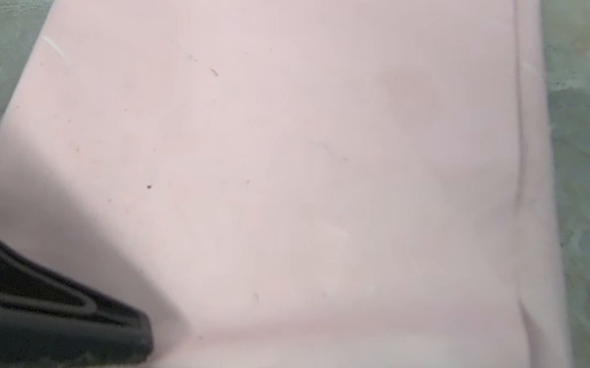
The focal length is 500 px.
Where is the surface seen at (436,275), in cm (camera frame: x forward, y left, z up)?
(10.6, -2.5, -1.6)

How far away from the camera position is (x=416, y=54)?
0.132m

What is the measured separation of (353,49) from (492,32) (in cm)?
3.3

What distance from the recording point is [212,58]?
0.440 ft

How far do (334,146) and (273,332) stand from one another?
4.3 centimetres

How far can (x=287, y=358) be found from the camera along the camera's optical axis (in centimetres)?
9.9

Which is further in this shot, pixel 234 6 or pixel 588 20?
pixel 588 20

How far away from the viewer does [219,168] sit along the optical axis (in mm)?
122

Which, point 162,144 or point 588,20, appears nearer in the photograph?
point 162,144

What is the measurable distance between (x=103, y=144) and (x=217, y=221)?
38 mm

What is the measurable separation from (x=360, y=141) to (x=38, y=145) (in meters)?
0.083

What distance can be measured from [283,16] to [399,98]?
0.039m

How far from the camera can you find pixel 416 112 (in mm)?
125

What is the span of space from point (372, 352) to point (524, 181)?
47 mm

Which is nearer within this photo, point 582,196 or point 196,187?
point 196,187

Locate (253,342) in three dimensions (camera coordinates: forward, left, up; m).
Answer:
(0.102, 0.009, -0.029)

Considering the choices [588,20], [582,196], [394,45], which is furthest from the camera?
[588,20]

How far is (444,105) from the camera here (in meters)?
0.125

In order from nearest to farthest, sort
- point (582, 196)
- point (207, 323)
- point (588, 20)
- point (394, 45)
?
1. point (207, 323)
2. point (394, 45)
3. point (582, 196)
4. point (588, 20)

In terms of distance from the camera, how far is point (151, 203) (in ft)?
0.387

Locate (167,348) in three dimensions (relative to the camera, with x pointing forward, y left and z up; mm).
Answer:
(102, 27, -31)

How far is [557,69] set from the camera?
0.227 meters

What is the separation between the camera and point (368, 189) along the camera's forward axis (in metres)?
0.116
